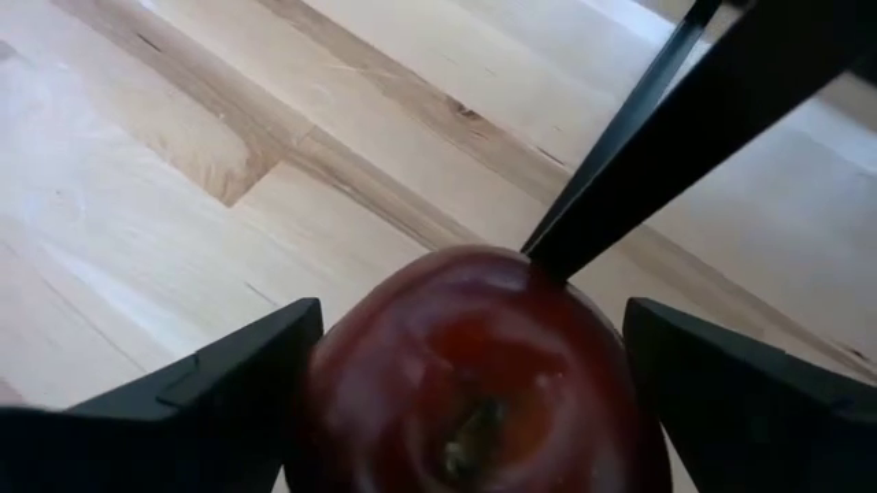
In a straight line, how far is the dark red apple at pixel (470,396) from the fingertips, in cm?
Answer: 3.8
